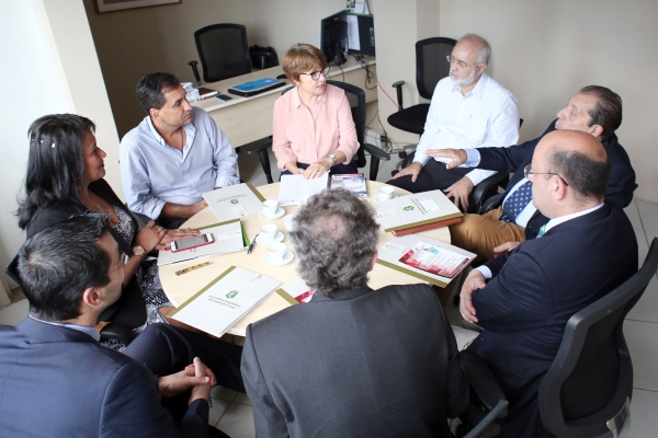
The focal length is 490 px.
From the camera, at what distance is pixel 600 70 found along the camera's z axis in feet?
10.9

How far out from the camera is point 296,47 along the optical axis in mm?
2709

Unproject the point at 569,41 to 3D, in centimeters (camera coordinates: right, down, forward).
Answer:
(168, -124, 343)

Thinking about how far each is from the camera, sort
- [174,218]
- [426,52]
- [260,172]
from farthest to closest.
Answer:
[260,172] → [426,52] → [174,218]

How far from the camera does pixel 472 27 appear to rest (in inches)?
154

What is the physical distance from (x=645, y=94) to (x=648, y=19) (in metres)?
0.46

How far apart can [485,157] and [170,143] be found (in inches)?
65.0

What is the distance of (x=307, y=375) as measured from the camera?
110cm

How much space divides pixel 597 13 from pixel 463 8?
1.02m

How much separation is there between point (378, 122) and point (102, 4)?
286cm

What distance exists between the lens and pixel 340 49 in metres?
4.46

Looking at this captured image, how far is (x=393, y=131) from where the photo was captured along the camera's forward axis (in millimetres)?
4715

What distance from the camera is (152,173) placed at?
255 cm

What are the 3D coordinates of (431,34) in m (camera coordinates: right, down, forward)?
(0.85, -1.54, 4.10)

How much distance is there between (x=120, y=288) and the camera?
1.40 m

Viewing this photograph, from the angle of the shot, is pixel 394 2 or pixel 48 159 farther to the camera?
pixel 394 2

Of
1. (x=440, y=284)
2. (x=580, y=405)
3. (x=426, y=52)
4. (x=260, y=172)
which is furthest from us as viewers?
(x=260, y=172)

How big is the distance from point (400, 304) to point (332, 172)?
6.18 ft

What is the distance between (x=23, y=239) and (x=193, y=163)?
1.27 metres

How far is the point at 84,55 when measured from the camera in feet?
9.25

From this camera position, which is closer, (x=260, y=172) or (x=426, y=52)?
(x=426, y=52)

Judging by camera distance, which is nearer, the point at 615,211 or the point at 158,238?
the point at 615,211

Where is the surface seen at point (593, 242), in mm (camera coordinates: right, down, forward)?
(743, 66, 1382)
